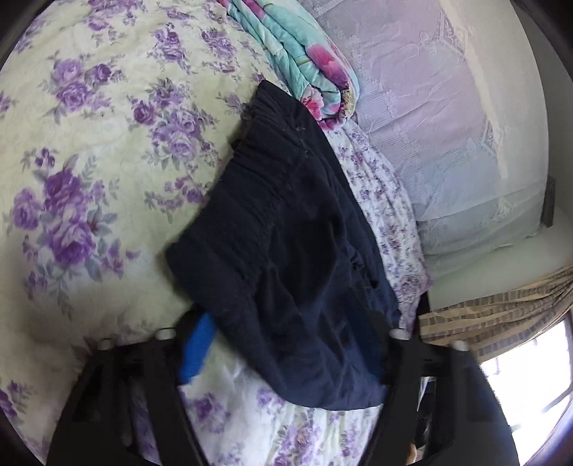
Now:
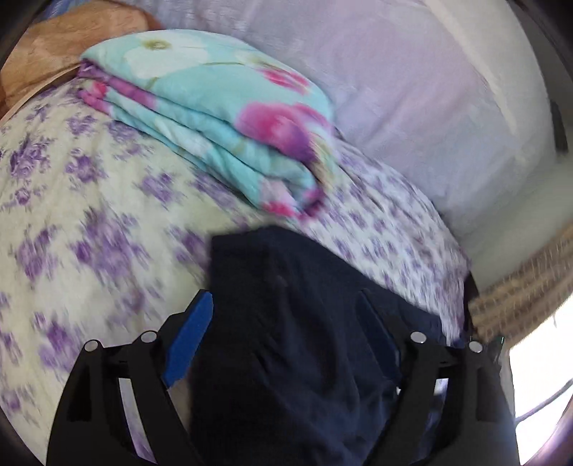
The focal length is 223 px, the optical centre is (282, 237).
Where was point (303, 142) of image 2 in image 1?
[344, 77]
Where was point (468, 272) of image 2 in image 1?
[426, 290]
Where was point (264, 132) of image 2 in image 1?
[322, 60]
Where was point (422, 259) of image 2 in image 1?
[390, 249]
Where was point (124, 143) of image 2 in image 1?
[234, 24]
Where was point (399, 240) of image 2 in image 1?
[376, 218]
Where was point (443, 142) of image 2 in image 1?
[437, 158]
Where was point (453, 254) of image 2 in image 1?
[418, 264]
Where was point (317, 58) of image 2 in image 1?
[364, 55]
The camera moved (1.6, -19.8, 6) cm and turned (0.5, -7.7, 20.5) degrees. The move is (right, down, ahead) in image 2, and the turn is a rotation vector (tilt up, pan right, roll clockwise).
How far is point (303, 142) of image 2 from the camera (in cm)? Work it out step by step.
Same point in image 1: (344, 77)
Lens distortion: too large to triangulate
Estimated depth: about 24.1 cm
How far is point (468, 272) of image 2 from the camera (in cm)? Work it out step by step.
Same point in image 1: (426, 290)
Lens distortion: too large to triangulate
Estimated depth: about 84.2 cm
